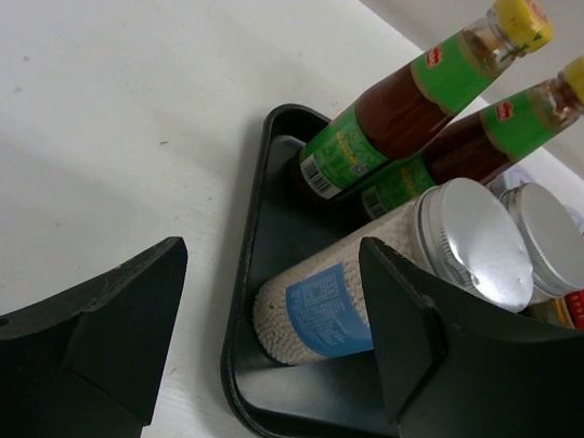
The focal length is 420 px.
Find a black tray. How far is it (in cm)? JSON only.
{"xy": [325, 404], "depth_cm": 26.7}
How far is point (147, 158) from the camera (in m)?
0.27
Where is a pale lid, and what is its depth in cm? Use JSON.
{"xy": [554, 240], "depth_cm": 20.5}
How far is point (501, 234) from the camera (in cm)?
17.6
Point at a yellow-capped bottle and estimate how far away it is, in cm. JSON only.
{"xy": [404, 110], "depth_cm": 25.0}
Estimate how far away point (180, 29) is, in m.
0.34
